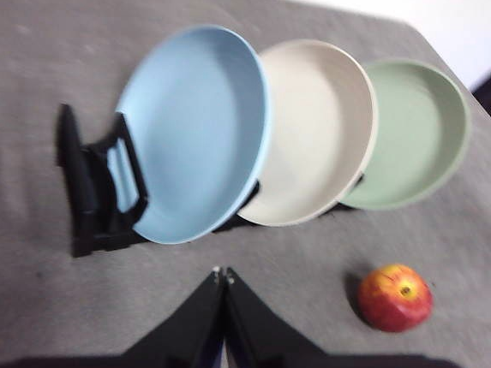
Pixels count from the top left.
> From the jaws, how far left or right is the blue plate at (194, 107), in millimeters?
28mm to the left or so.
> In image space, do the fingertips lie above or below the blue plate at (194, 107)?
In the shot, the fingertips are below the blue plate at (194, 107).
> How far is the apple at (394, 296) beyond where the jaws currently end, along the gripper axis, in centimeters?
Roughly 24.1cm ahead of the tips.
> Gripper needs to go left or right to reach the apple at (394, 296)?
Right for the apple at (394, 296).
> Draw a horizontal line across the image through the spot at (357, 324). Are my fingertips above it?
Yes.
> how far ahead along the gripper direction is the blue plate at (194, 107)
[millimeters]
280mm more.
